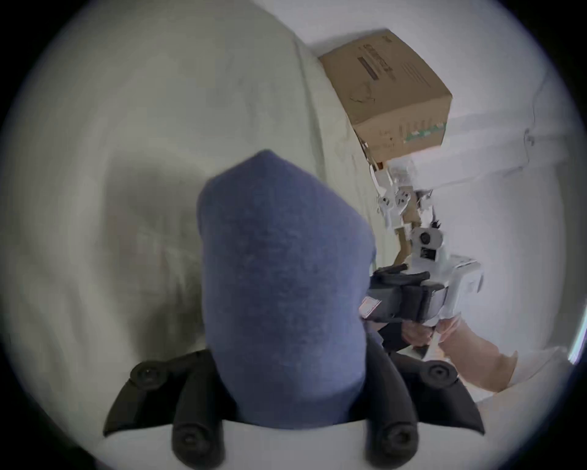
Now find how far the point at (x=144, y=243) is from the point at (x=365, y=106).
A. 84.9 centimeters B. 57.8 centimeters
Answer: A.
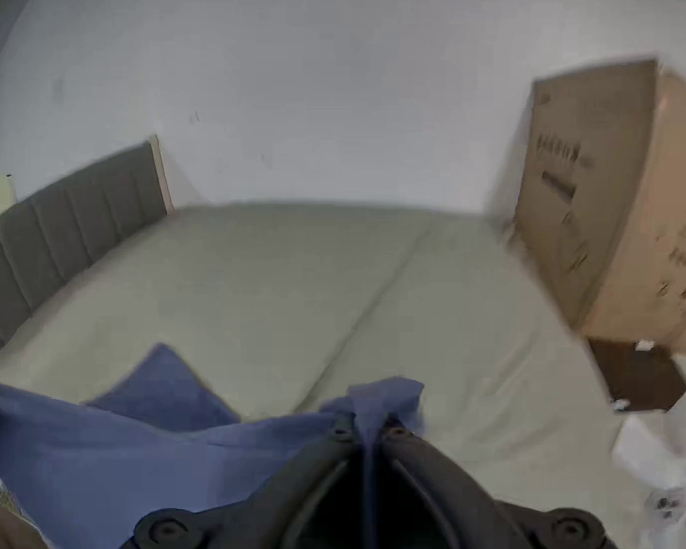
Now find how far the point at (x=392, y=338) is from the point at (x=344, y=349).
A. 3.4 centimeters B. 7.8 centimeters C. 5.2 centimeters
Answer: B.
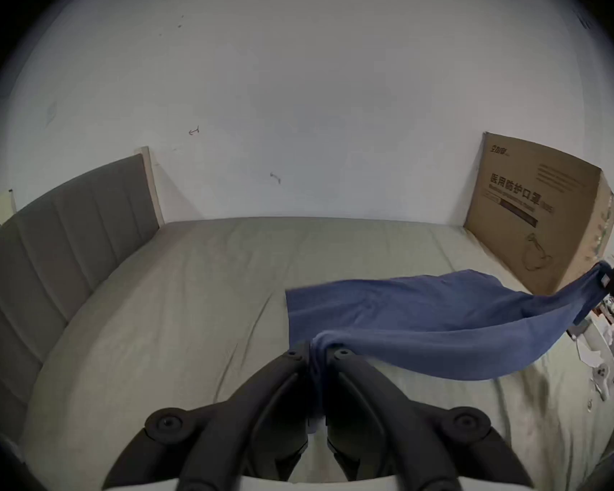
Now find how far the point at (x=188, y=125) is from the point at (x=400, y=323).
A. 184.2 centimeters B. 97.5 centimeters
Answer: B.
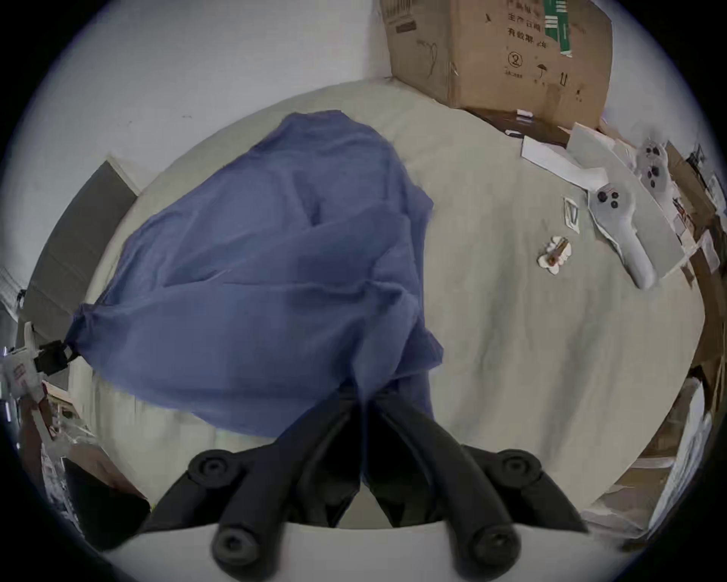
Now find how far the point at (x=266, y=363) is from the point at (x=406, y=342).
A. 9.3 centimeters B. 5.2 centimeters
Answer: A.
